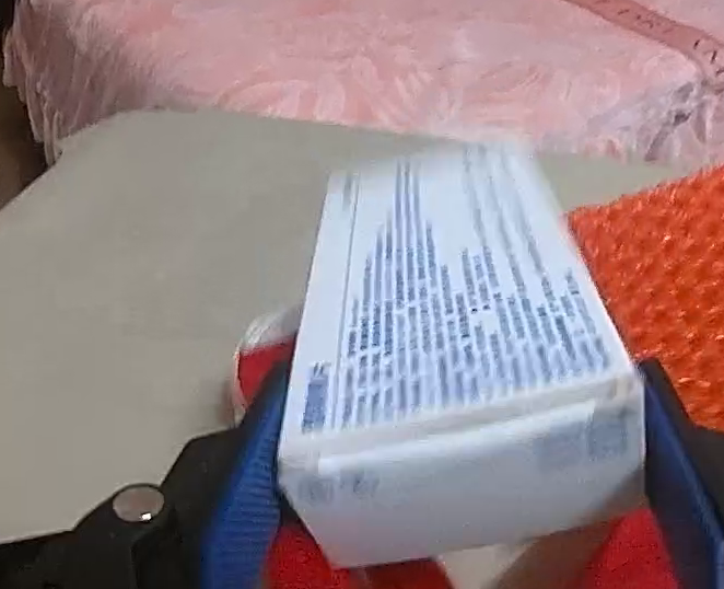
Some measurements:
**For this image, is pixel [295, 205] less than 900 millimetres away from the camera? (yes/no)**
yes

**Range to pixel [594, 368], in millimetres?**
roughly 93 millimetres

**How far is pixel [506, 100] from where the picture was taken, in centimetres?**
roughly 63.8 centimetres

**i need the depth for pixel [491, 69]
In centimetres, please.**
roughly 69.1 centimetres

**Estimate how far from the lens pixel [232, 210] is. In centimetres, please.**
roughly 37.8 centimetres

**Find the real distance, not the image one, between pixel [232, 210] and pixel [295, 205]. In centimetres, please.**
roughly 3.7 centimetres

